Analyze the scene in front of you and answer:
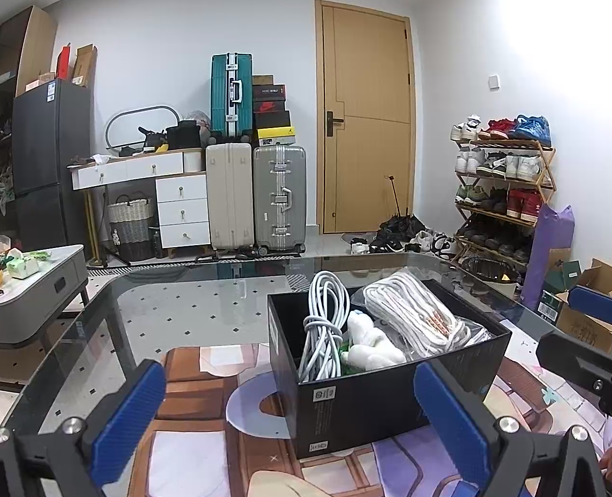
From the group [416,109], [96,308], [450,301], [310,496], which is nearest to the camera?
[310,496]

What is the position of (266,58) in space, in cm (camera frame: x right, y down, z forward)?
(-29.6, -156.1, 205.8)

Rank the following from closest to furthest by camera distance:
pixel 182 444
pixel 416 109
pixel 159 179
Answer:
pixel 182 444, pixel 159 179, pixel 416 109

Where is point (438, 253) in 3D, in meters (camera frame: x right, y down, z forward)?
(0.954, 0.018, 1.989)

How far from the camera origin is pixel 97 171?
1589 mm

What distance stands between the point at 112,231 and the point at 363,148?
2141 mm

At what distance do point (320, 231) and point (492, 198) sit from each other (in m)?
1.473

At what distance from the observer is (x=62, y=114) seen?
1408mm

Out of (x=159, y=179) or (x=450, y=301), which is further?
(x=159, y=179)

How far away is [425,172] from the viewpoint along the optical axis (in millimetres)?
2545

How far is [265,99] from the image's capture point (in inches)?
74.29

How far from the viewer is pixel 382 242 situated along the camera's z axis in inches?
79.59

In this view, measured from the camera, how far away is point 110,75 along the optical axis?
5.759ft

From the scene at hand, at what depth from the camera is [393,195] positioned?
2645 millimetres

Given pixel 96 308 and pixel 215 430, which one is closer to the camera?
pixel 215 430

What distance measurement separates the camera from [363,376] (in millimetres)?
155

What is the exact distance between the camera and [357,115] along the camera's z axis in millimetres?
2366

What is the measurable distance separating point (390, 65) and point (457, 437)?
9.561 ft

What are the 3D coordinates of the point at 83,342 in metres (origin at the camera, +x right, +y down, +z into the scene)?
(-0.297, 0.119, 0.299)

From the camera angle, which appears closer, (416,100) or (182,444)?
(182,444)

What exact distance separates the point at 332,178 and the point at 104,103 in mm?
2063

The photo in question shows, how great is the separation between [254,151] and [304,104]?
2.497 ft

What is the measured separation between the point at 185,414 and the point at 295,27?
2724 mm
